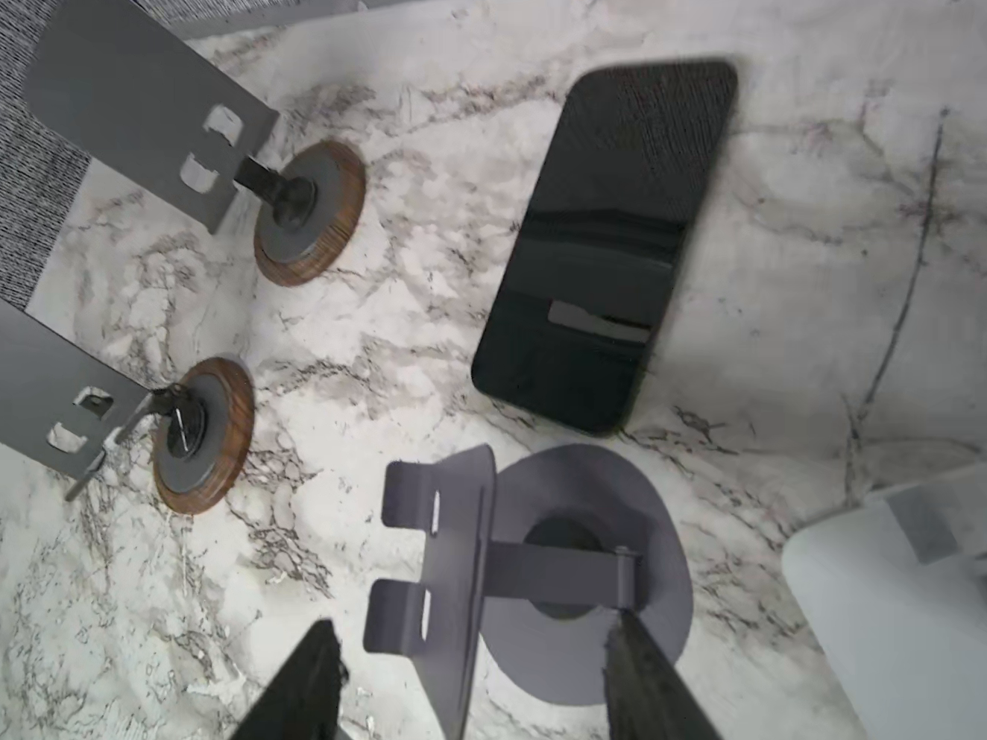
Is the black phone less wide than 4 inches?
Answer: Yes
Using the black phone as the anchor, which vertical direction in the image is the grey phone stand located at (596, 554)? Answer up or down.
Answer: down
